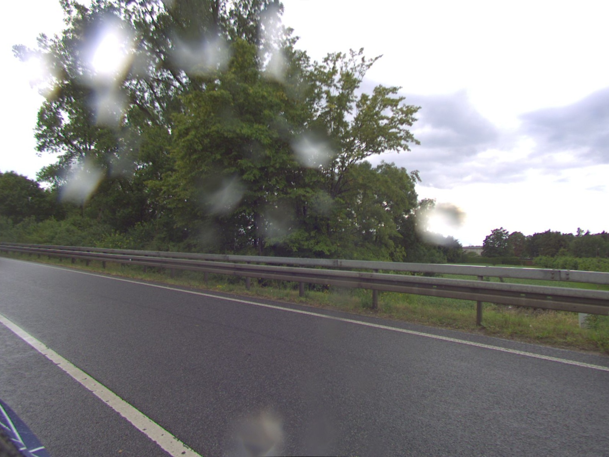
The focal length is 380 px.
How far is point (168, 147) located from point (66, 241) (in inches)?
422

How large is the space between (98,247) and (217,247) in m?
7.80

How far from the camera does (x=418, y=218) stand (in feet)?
101

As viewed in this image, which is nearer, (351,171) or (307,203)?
(351,171)

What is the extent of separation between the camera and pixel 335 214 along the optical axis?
42.7 feet

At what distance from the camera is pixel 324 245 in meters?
13.3

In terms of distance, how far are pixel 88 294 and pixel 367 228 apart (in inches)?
379

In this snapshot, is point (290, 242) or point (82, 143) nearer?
point (290, 242)

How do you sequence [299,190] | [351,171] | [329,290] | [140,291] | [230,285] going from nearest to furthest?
1. [140,291]
2. [230,285]
3. [351,171]
4. [329,290]
5. [299,190]

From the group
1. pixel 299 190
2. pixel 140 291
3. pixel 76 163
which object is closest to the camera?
pixel 140 291

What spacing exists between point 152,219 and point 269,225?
10.7 metres

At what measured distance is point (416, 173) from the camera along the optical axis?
13834 mm

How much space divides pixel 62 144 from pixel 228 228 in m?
40.2

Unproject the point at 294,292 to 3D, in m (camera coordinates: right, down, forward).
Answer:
(-0.34, 2.25, 13.74)

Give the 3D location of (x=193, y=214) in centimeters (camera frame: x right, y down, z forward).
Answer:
(-500, -59, 1716)

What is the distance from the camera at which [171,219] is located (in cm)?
2043

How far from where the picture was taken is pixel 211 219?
49.8 feet

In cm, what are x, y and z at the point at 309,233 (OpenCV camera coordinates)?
(21, 17, 1453)

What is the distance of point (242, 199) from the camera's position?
14813mm

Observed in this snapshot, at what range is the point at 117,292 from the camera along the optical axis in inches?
386

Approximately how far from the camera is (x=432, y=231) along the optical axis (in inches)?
1261

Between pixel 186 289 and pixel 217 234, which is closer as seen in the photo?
pixel 186 289

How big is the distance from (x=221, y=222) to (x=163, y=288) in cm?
590
